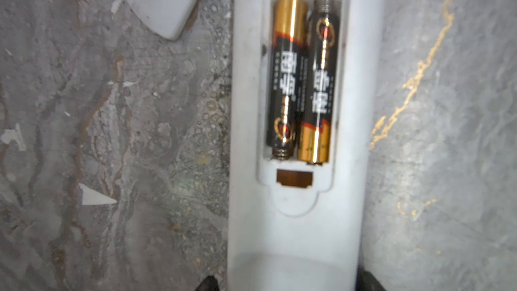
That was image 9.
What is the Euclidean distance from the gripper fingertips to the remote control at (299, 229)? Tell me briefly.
My estimate: 0.036 m.
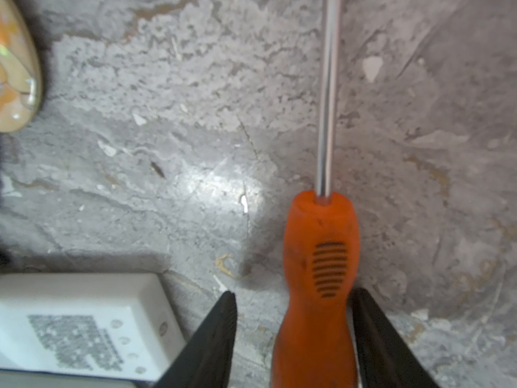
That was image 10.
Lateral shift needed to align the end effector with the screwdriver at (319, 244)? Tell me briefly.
Estimate: 0.008 m right.
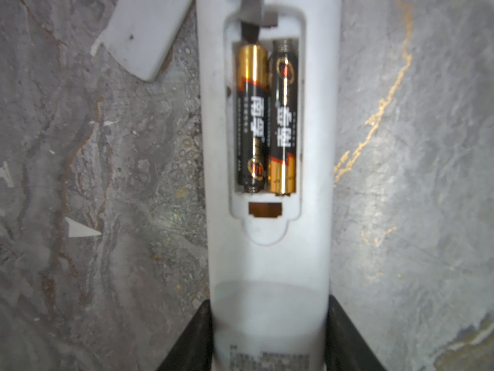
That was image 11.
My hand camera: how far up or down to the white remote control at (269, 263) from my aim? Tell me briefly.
0.033 m up in the tool frame.
